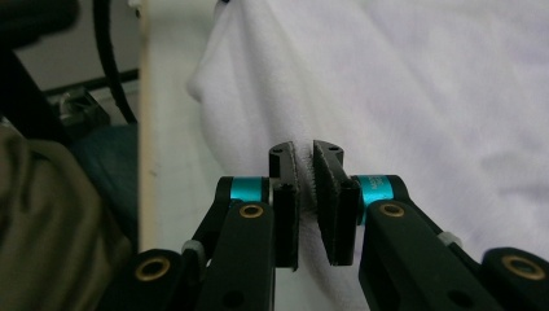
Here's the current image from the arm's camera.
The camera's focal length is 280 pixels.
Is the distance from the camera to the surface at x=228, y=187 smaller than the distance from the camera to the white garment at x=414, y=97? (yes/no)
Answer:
yes
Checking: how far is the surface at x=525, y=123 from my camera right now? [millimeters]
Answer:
Around 205 millimeters.
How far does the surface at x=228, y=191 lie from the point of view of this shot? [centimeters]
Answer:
It's about 8.8 centimeters away.
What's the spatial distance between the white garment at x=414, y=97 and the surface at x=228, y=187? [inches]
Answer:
roughly 7.5 inches
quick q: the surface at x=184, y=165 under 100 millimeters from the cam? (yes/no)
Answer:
no
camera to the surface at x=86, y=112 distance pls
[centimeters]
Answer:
Estimated at 101.5 centimeters.
